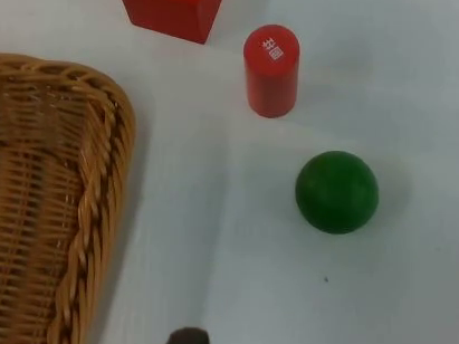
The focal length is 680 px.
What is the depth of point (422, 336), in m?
0.359
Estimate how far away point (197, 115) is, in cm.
40.2
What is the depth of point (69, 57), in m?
0.417
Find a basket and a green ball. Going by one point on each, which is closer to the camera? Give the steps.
Basket: pixel (9, 147), depth ≈ 38.8 cm
Green ball: pixel (336, 184), depth ≈ 34.8 cm
Depths: 34.8 < 38.8
Closer: green ball
